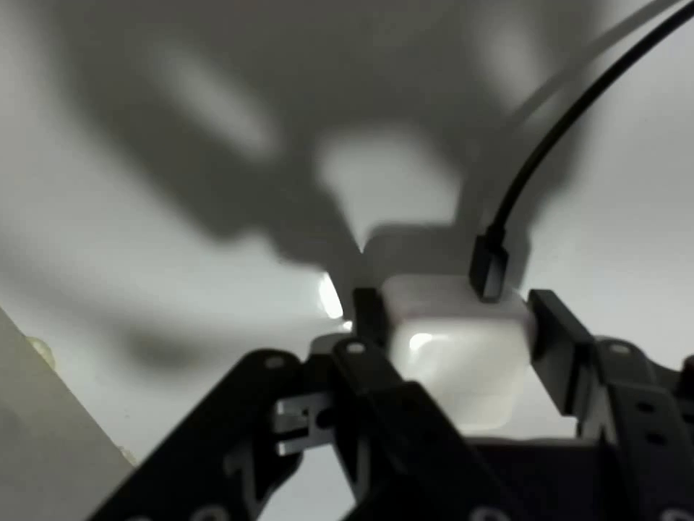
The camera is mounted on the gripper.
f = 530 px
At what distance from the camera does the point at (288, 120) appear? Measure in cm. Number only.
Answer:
14.3
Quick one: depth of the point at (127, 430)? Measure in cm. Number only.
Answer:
18.9
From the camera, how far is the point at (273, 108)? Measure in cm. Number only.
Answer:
14.1
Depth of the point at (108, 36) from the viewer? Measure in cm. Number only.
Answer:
12.9
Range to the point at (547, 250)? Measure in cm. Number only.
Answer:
17.1
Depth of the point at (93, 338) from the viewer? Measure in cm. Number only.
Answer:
17.0
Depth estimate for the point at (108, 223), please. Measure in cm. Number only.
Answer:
15.2
